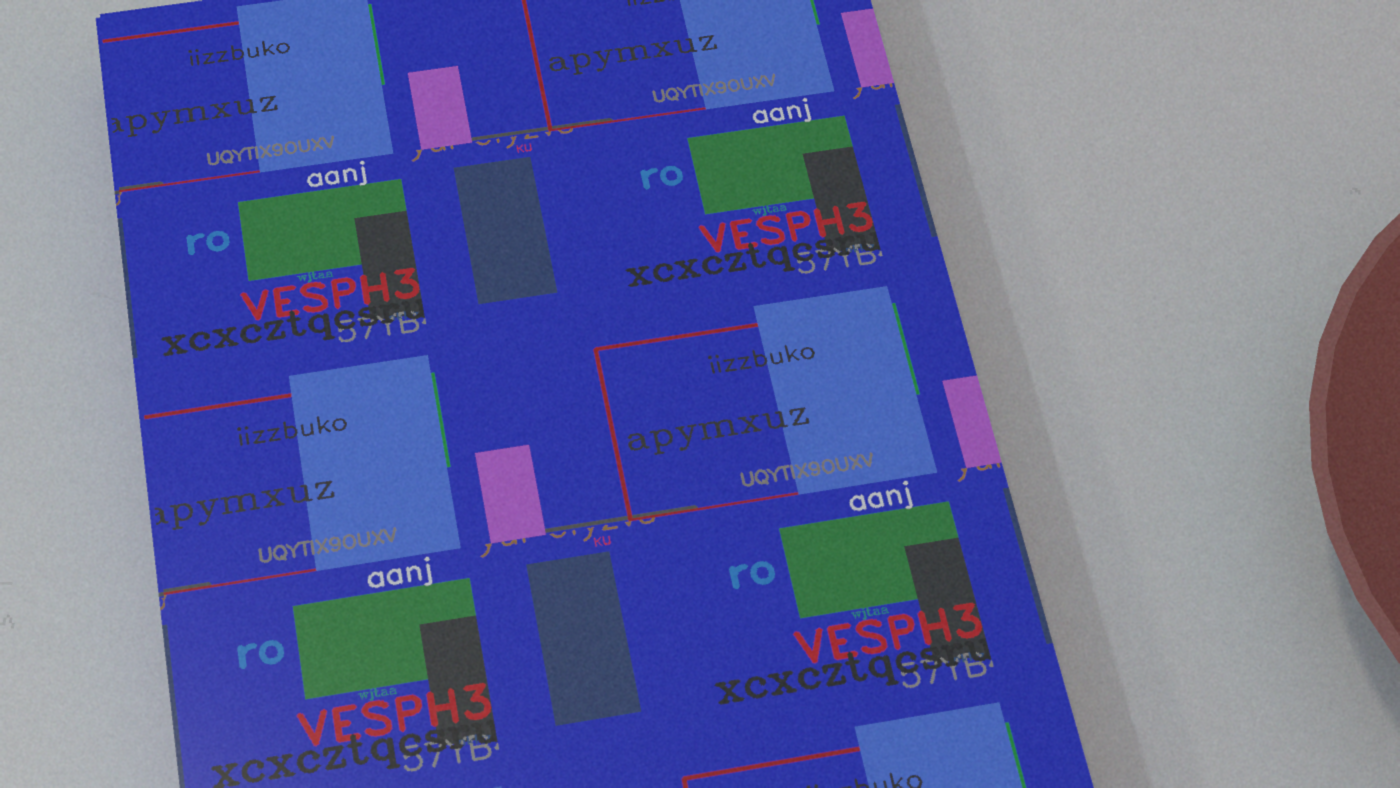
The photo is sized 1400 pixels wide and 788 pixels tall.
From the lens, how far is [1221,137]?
0.577 metres

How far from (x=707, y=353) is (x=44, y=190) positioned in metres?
0.139

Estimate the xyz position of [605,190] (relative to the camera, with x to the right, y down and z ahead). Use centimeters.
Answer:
(-1.8, -3.9, 54.6)

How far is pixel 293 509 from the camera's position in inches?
20.05

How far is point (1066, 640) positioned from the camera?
51.9cm

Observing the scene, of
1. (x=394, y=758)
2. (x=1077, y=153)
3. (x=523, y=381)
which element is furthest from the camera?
(x=1077, y=153)

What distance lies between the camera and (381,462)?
51.5 cm

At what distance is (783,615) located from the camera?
501 millimetres

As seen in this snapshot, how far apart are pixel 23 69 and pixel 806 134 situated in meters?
0.160

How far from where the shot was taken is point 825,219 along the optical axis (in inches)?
21.43

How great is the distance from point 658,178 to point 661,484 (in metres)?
0.067

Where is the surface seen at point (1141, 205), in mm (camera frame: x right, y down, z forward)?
(88, -37, 568)

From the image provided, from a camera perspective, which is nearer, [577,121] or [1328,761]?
[1328,761]

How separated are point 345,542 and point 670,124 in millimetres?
108

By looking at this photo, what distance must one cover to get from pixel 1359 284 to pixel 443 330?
6.68 inches

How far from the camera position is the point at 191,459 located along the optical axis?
514 millimetres

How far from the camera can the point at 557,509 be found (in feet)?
1.676

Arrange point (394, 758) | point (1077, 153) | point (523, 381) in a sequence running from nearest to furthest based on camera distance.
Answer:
point (394, 758) < point (523, 381) < point (1077, 153)

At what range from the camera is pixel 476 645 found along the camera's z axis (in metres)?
0.497

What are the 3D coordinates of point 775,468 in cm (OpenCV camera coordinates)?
(1.4, 1.3, 51.6)

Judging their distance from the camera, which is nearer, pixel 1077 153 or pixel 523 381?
pixel 523 381

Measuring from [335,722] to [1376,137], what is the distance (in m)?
0.243
